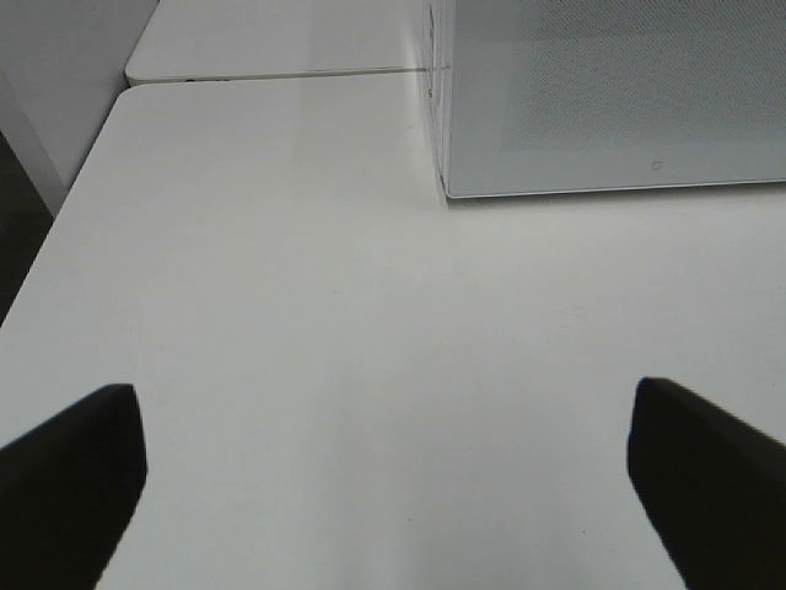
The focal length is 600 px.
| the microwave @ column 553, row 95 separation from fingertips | 371 mm |
